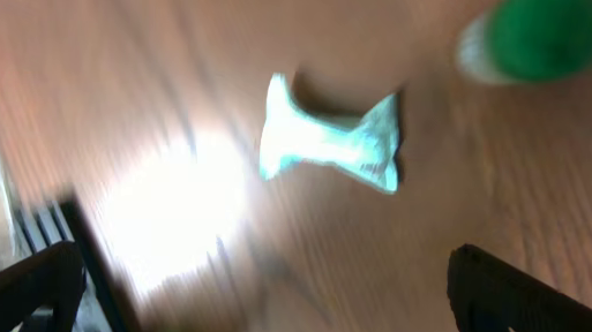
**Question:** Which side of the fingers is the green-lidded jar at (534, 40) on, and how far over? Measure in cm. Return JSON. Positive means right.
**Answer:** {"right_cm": 17.4}

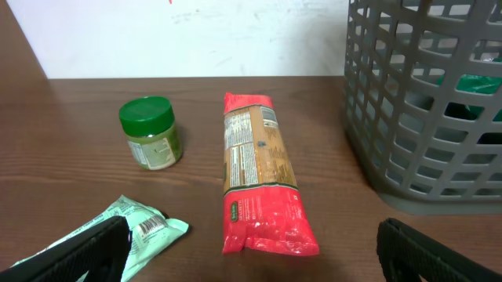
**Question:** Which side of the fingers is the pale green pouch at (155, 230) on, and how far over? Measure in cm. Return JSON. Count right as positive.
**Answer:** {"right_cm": -9.1}

